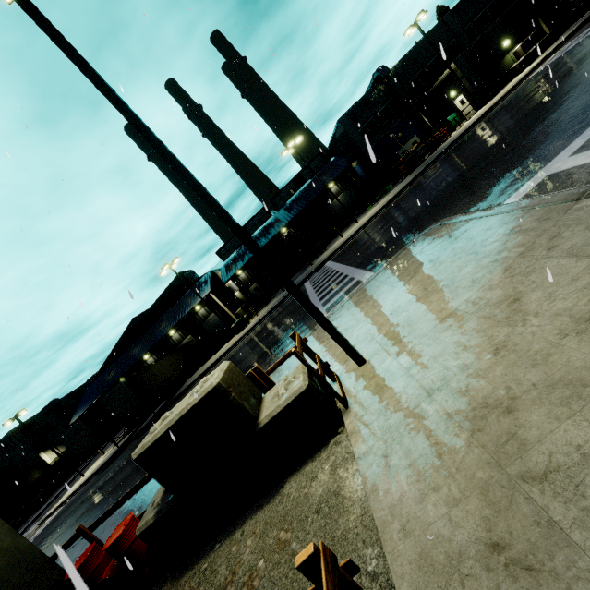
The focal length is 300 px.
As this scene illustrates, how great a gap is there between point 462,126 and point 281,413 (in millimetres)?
34025

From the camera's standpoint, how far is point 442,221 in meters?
8.90

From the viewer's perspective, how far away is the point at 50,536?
62.0 ft

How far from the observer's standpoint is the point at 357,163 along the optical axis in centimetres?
4026

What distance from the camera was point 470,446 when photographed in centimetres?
277

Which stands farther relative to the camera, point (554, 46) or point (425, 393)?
point (554, 46)

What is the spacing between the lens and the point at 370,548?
2.87 metres

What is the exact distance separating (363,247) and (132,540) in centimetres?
1569

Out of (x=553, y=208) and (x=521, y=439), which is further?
(x=553, y=208)

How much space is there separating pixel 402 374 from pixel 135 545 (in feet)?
18.2

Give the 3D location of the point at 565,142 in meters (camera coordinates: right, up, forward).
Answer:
(6.87, 3.87, 7.49)

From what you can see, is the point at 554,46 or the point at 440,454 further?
the point at 554,46

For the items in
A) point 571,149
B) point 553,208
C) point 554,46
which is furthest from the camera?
point 554,46

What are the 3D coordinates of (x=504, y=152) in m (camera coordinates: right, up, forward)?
(7.79, 5.29, 10.95)

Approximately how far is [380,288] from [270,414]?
499cm

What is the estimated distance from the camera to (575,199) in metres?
4.63

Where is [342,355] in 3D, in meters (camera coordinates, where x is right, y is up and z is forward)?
(1.06, -1.36, 6.62)

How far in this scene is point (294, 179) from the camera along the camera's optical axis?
151 ft

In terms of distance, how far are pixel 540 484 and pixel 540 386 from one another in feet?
3.01

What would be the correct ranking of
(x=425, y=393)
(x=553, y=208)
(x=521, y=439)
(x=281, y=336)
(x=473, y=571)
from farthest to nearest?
(x=281, y=336) > (x=553, y=208) > (x=425, y=393) > (x=521, y=439) > (x=473, y=571)

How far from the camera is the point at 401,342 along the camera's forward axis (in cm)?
519

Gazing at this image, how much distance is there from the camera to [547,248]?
423 cm

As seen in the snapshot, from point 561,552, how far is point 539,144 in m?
10.9
